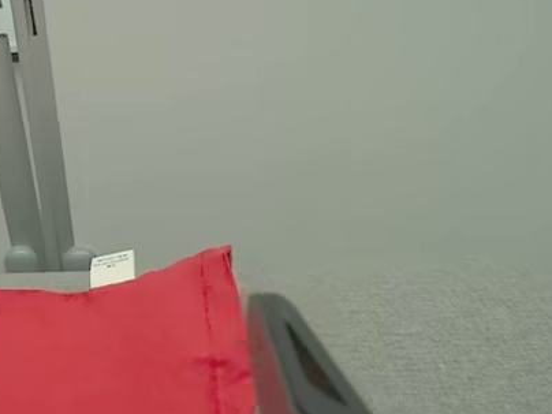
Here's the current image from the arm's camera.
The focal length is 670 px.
Order the surface at (334, 138) and the surface at (469, 409) by distance to the camera: which is closest? -> That's the surface at (469, 409).
Going by depth from the camera, is the surface at (357, 43) the nearer one relative to the surface at (462, 309)? Yes or no? -> No.
camera to the surface at (321, 129) distance pls
Give it in metres. -> 0.690 m or so.
Distance of the surface at (530, 153) from the lens in metres? -> Estimated at 0.721 m.
